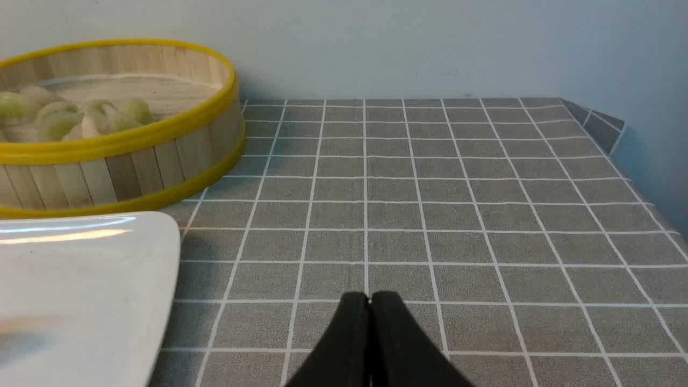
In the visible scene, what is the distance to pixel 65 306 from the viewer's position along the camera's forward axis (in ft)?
1.060

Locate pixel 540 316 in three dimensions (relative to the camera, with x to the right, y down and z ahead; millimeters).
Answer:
(122, 75, 319)

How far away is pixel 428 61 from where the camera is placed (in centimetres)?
58.1

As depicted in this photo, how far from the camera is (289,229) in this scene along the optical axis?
1.297 ft

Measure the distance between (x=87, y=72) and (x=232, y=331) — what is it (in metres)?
0.406

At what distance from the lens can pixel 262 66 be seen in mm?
585

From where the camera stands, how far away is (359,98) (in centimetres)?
60.9

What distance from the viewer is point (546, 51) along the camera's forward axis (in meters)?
0.573

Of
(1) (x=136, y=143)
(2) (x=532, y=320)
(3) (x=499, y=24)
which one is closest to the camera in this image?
(2) (x=532, y=320)

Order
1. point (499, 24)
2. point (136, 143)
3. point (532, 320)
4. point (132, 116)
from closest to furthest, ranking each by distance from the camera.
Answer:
point (532, 320), point (136, 143), point (132, 116), point (499, 24)

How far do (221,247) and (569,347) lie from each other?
0.252 m

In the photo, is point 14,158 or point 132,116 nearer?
point 14,158

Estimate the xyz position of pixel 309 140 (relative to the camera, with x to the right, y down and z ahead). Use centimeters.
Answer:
(-4.8, -6.7, 52.2)

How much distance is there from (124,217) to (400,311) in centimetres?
32.0

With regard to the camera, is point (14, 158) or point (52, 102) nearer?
point (14, 158)

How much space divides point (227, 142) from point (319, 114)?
0.476 feet

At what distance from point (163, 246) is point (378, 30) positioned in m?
0.351

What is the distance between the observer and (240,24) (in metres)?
0.556

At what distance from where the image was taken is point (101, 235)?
0.367m

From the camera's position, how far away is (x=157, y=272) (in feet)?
1.124

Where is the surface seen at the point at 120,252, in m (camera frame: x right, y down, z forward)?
(-0.172, 0.037, 0.361)

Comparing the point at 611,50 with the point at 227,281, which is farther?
the point at 611,50

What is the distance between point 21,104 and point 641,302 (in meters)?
0.564
